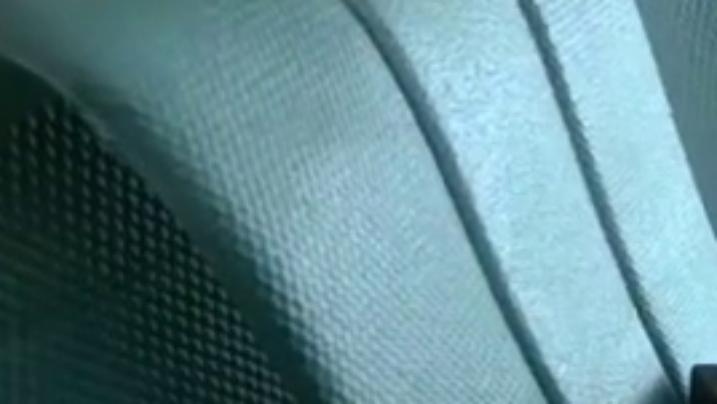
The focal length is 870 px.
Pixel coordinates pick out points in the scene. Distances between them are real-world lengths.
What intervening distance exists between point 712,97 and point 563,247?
0.181 feet

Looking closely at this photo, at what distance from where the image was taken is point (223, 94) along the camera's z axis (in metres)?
0.076

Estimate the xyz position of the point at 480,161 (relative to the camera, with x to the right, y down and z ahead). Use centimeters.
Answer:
(1.3, -0.4, 8.8)

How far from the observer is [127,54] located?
0.074 metres

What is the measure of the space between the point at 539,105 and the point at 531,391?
0.031 meters

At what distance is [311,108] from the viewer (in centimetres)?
8.0

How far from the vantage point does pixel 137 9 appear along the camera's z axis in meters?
0.078

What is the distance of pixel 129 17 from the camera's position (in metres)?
0.077

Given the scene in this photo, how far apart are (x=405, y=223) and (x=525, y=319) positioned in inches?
0.70

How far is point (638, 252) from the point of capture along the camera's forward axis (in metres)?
0.099

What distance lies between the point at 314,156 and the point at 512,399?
0.106 feet

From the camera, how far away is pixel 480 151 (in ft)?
0.289

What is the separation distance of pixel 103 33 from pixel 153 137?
0.033 feet

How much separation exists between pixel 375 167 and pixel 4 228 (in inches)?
1.61

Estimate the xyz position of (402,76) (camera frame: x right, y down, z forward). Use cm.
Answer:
(0.5, -1.2, 8.5)

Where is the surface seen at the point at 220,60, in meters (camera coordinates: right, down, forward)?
(-0.011, -0.012, 0.077)

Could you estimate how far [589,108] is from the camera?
0.319ft

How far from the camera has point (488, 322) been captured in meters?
0.087
